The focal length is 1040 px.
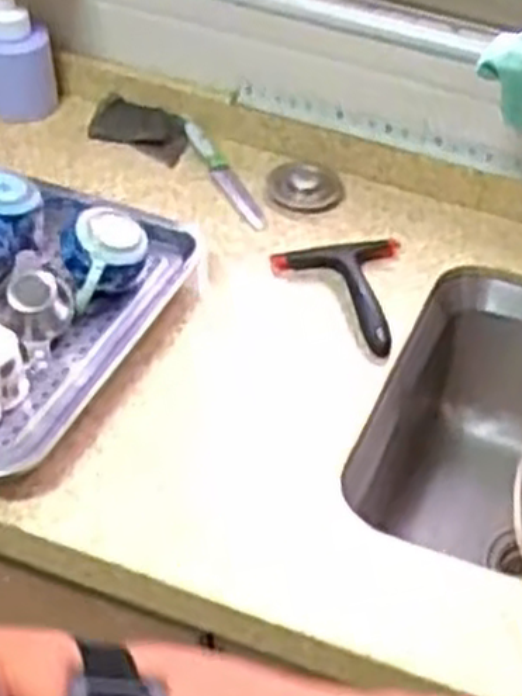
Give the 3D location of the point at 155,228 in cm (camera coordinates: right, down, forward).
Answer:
(-10.5, -12.1, 108.1)

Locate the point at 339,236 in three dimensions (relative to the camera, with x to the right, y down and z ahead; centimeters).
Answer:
(8.7, -12.0, 113.2)

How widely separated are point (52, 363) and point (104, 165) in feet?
1.15

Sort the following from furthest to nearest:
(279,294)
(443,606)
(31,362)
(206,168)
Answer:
1. (206,168)
2. (279,294)
3. (31,362)
4. (443,606)

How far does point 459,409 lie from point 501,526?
14.5 cm

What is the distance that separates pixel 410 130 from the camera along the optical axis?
114.5 cm

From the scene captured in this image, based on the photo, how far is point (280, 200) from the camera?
116.7 centimetres

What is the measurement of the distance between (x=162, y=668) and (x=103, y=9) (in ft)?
3.25

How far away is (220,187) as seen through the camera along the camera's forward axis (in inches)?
46.54

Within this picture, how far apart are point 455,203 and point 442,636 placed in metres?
0.53

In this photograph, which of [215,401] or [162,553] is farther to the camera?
[215,401]

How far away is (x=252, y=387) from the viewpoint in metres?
1.00

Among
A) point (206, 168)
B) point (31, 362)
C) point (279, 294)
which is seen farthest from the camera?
point (206, 168)

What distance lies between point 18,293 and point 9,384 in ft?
0.29

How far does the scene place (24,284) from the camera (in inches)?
37.36

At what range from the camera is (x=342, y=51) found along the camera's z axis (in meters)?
1.13

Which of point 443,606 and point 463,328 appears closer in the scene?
point 443,606

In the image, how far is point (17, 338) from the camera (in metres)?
0.91

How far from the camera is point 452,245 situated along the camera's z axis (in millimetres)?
1132

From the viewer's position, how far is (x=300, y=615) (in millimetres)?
839

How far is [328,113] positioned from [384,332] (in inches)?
12.49

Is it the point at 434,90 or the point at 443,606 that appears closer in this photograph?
the point at 443,606

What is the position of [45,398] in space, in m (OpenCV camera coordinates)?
(-0.185, 0.045, 0.925)
